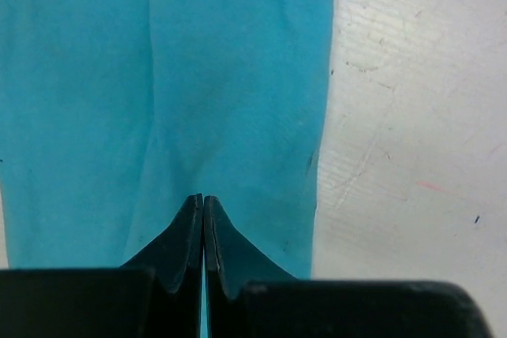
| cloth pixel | (151, 65) |
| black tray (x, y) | No black tray in this image |
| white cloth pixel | No white cloth visible |
